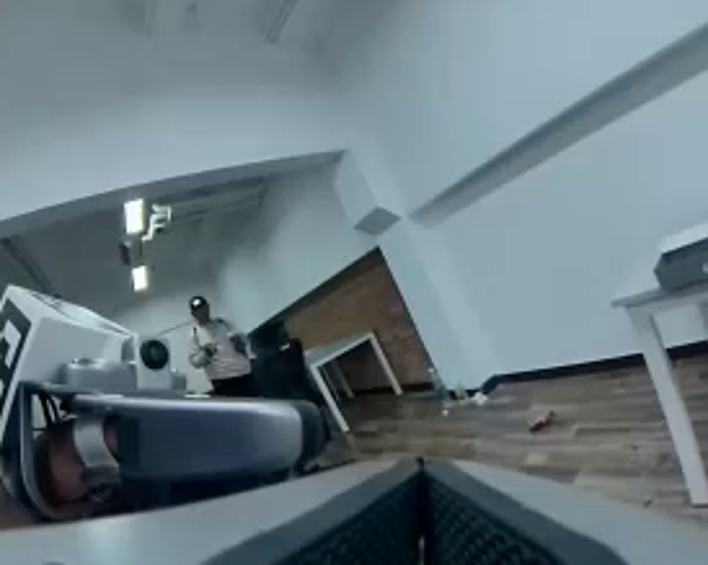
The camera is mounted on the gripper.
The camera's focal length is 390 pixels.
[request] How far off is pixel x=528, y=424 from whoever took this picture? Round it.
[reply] roughly 1.97 m
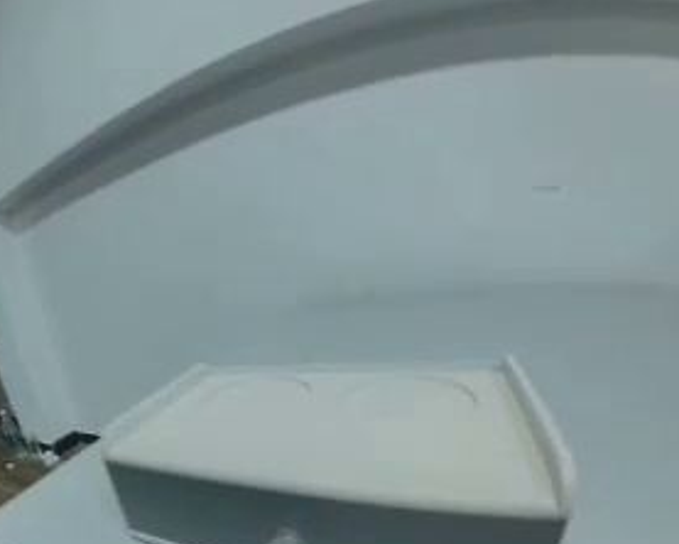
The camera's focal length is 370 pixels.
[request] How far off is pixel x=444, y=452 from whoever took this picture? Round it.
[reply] roughly 0.16 m
